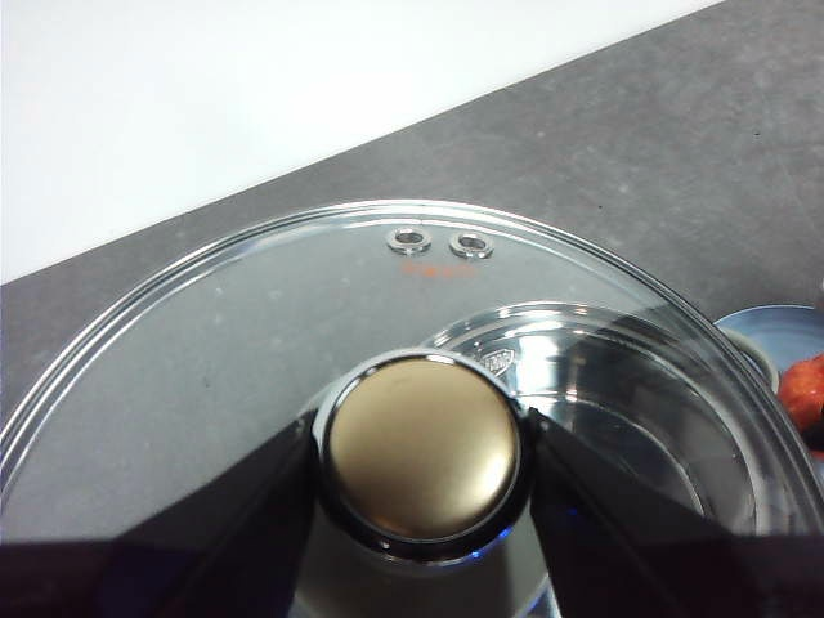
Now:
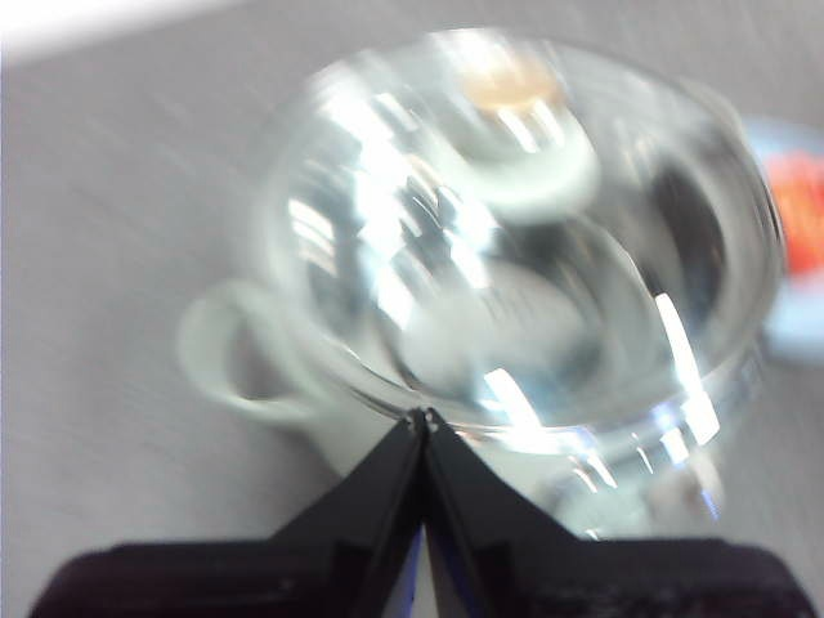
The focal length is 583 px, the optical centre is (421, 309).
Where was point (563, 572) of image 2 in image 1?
on the gripper
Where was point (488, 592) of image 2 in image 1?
on the gripper
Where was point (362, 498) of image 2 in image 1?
on the gripper
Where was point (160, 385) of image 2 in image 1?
hidden
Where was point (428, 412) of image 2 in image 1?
on the gripper
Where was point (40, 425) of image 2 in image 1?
hidden
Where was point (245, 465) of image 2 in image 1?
out of view
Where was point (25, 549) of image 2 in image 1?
out of view
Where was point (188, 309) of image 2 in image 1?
hidden
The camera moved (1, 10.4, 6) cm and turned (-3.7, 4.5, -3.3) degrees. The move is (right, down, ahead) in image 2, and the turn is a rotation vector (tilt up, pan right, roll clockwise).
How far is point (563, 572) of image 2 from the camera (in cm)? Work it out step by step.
Match in image 1: it moves with the camera, so can't triangulate
Depth ≈ 5.3 cm
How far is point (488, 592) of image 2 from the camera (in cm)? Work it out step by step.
Match in image 1: it moves with the camera, so can't triangulate
Depth ≈ 6.6 cm
